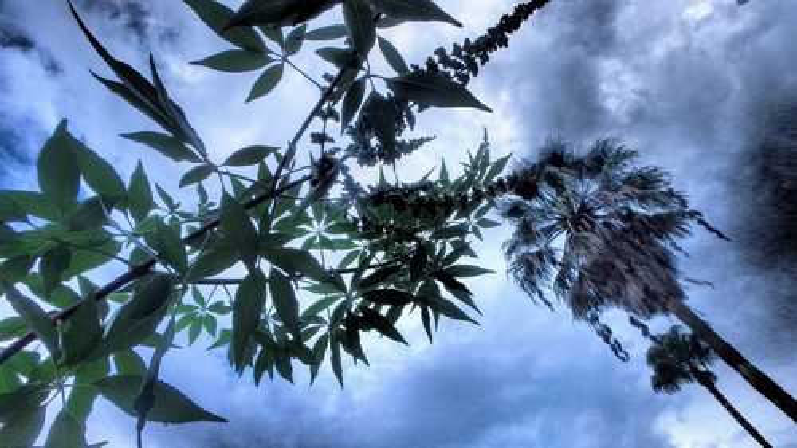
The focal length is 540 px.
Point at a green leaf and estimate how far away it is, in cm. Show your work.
Pixel: (163, 400)
Edge pixels: (94, 383), (225, 421)
Size in pixels = √((225 - 94)² + (421 - 383)²) = 136 px
True size ≈ 8.0 cm
Depth = focal length · true size / size in pixels = 540 · 8.0 / 136 = 31.8 cm
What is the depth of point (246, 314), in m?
0.37
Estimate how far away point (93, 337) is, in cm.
31.6
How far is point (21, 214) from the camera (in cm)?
40.5
